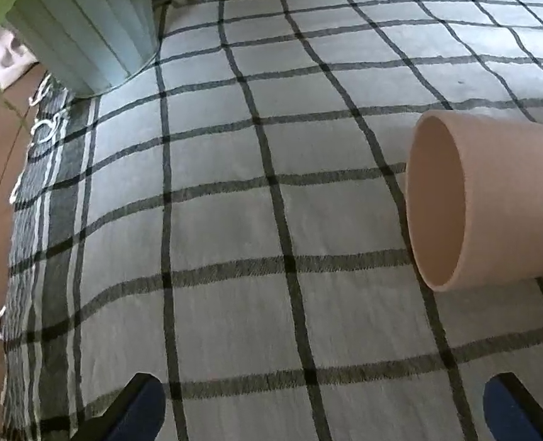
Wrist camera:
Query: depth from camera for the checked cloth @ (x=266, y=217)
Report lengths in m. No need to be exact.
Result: Estimated at 0.20 meters.
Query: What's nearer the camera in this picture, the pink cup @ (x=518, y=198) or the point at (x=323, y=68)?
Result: Looks like the pink cup @ (x=518, y=198).
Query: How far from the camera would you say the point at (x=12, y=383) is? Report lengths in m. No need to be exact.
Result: It's 0.18 meters away.
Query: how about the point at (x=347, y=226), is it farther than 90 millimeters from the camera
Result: yes
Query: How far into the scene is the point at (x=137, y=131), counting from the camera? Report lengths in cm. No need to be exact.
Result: Depth: 26 centimeters.
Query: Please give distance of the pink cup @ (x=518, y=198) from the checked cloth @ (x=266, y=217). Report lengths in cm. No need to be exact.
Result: 12 centimeters or so.
